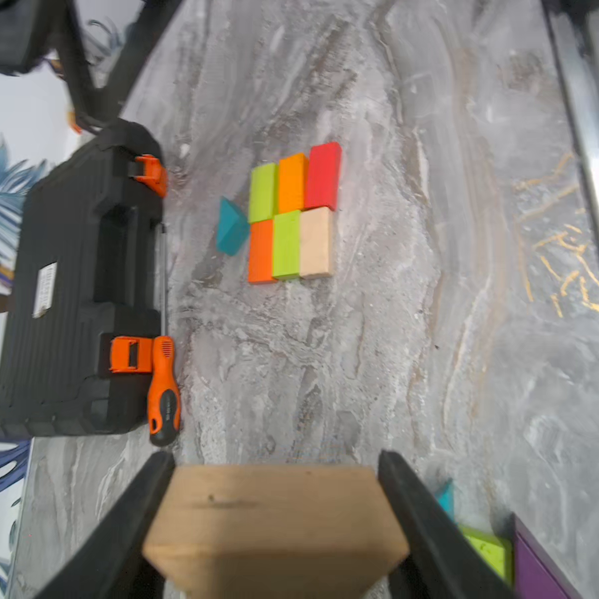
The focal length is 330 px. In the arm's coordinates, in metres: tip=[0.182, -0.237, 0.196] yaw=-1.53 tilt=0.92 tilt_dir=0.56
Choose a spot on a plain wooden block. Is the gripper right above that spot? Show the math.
Plain wooden block: pixel (274, 522)
Going straight down, the gripper lands at: (280, 472)
Gap right in the picture ≈ 0.015 m
Gap up in the picture ≈ -0.003 m
Picture right, in the arm's axes = (cos(yaw), sin(yaw)) = (cos(-1.53), sin(-1.53)) = (0.041, -0.999)
Picture up, in the arm's axes = (-sin(yaw), cos(yaw)) = (0.999, 0.041)
Move = gap right × picture right + gap up × picture up = 0.015 × (0.041, -0.999) + (-0.003) × (0.999, 0.041) = (-0.002, -0.015) m
New position = tip + move = (0.182, -0.237) + (-0.002, -0.015) = (0.180, -0.252) m
Length of the move = √((-0.002)² + (-0.015)²) = 0.015 m
Lined up (within 0.02 m)? 0.015 < 0.02, so yes
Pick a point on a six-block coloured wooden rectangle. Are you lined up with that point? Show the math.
Six-block coloured wooden rectangle: pixel (292, 218)
Going straight down, the gripper lands at: (280, 472)
Gap right in the picture ≈ -0.094 m, after correcting for the viewing angle (in raw pixels, the point is right of the landing spot)
Gap up in the picture ≈ 0.171 m
Picture right, in the arm's axes = (cos(yaw), sin(yaw)) = (cos(-1.53), sin(-1.53)) = (0.041, -0.999)
Picture up, in the arm's axes = (-sin(yaw), cos(yaw)) = (0.999, 0.041)
Move = gap right × picture right + gap up × picture up = -0.094 × (0.041, -0.999) + 0.171 × (0.999, 0.041) = (0.167, 0.101) m
New position = tip + move = (0.182, -0.237) + (0.167, 0.101) = (0.349, -0.136) m
Length of the move = √(0.167² + 0.101²) = 0.195 m
Lined up (within 0.02 m)? 0.195 ≥ 0.02, so no
